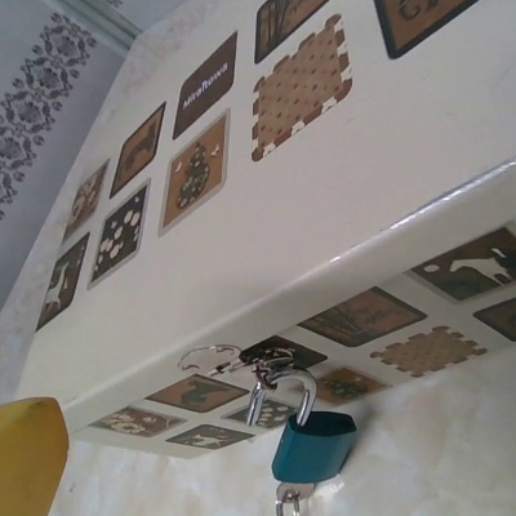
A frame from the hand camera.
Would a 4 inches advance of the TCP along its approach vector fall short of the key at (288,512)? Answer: no
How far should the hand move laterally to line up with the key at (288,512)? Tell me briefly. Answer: Probably 0.4 inches left.
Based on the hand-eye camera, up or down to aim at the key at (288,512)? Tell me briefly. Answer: Down, toward the key at (288,512).
